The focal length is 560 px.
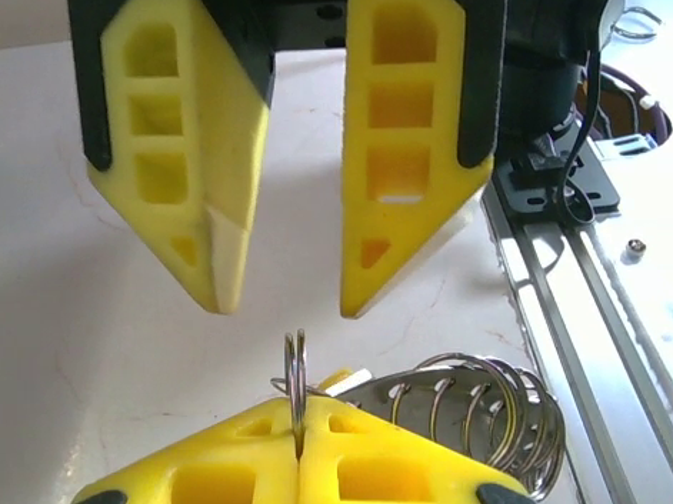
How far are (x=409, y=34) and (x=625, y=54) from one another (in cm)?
46.4

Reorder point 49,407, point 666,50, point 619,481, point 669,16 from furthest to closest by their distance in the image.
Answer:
1. point 669,16
2. point 666,50
3. point 49,407
4. point 619,481

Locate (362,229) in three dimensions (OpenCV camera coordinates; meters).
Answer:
(0.004, -0.004, 0.101)

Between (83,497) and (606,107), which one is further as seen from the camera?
(606,107)

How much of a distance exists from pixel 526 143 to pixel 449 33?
324 millimetres

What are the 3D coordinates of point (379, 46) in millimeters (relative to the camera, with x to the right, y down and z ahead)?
(7, -36, 97)

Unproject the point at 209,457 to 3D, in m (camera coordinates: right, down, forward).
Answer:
(-0.017, 0.027, 0.073)

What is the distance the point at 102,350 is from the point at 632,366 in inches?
11.25

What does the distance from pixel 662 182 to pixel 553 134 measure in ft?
0.242

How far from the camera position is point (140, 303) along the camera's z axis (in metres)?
0.341

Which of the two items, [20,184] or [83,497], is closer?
[83,497]

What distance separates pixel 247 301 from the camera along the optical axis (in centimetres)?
33.7

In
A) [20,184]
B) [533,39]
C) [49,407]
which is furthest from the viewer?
[20,184]

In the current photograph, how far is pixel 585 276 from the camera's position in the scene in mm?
335

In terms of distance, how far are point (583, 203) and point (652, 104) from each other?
0.132m

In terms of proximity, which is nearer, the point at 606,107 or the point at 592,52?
the point at 592,52

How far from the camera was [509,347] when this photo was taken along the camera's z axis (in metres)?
0.308

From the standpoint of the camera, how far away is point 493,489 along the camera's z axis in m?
0.067

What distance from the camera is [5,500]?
26.7 cm

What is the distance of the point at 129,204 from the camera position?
0.345 ft

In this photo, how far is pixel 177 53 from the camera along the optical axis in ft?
0.323

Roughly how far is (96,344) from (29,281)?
79 mm

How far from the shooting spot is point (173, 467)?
0.233ft
